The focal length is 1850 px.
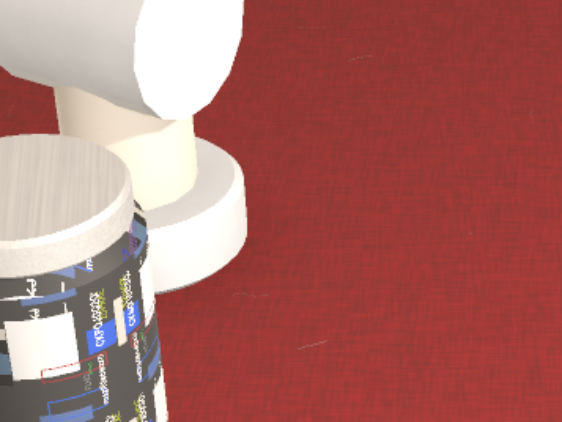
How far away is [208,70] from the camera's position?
0.836 m

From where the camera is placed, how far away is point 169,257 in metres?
0.848

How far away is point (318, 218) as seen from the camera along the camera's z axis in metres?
0.911

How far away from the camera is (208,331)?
832mm

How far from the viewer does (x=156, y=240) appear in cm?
84.2

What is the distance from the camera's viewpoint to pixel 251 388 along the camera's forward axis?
2.605 ft

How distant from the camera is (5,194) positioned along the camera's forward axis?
2.146ft

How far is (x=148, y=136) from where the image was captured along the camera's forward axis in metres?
0.840
